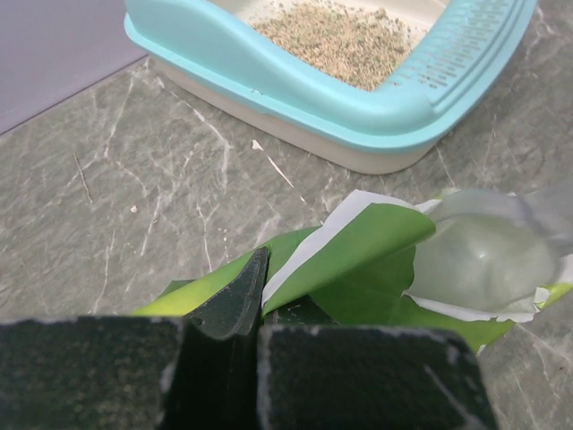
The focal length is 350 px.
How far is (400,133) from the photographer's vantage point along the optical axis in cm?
31.8

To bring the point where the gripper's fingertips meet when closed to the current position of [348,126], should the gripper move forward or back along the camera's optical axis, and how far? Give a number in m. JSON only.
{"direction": "forward", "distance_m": 0.179}

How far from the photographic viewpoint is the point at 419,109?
1.012ft

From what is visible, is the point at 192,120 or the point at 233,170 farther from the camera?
the point at 192,120

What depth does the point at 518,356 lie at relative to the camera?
304 millimetres

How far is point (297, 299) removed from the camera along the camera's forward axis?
3.65 inches

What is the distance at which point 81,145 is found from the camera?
51.7 centimetres

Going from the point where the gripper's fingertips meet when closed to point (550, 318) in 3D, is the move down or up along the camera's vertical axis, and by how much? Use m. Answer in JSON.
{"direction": "down", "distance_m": 0.074}

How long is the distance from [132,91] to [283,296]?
56.6cm

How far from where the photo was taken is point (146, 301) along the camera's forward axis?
38.6 centimetres

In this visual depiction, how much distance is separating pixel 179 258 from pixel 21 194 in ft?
0.91

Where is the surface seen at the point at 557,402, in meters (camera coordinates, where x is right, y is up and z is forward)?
(0.223, -0.152, 0.285)

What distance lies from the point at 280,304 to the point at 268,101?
309 millimetres

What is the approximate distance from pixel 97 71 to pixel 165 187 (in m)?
0.30

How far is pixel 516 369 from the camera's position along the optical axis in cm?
30.0

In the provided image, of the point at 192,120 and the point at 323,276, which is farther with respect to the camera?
the point at 192,120

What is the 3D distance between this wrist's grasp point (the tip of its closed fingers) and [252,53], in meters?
0.26

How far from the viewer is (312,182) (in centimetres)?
42.2

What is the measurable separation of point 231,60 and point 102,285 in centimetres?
29.2

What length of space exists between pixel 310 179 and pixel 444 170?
155 mm

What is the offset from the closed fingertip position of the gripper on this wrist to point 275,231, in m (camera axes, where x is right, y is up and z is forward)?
(-0.005, 0.002, 0.250)

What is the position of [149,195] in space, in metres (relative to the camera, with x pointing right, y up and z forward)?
(-0.175, 0.028, 0.453)

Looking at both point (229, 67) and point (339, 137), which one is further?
point (229, 67)

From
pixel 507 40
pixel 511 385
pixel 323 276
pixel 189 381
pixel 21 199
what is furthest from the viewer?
pixel 21 199

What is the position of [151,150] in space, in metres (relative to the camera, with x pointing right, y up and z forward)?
(-0.187, 0.093, 0.489)

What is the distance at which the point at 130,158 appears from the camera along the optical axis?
0.49 m

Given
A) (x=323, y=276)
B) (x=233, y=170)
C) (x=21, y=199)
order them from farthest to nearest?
(x=21, y=199) > (x=233, y=170) > (x=323, y=276)
